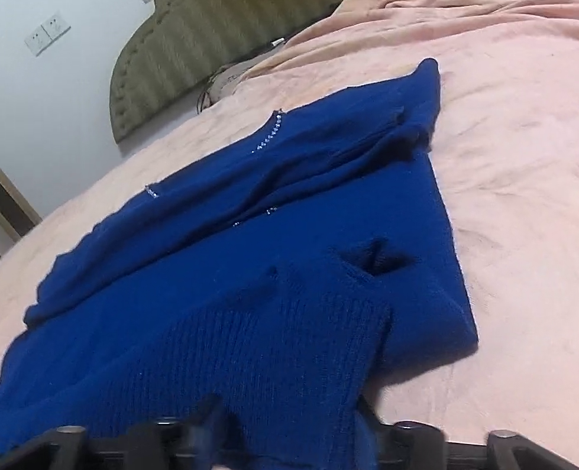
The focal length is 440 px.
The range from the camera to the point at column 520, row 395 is 4.7 in.
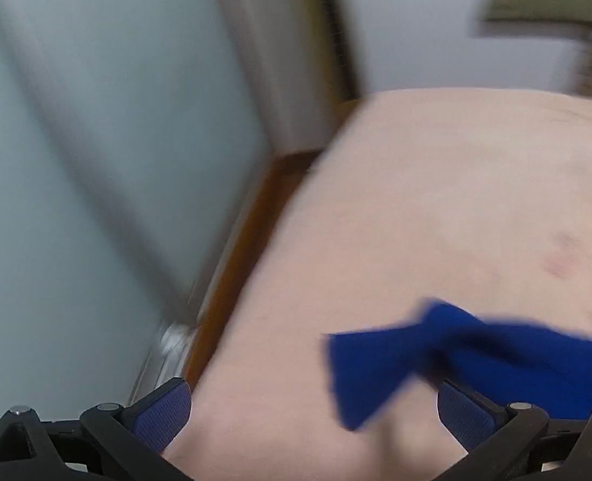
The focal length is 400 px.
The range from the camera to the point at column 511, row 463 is 2.5 in.
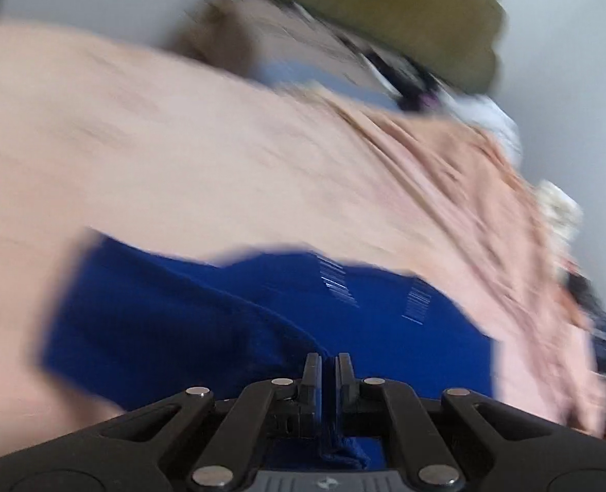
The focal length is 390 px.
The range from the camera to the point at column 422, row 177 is 28.3 in.
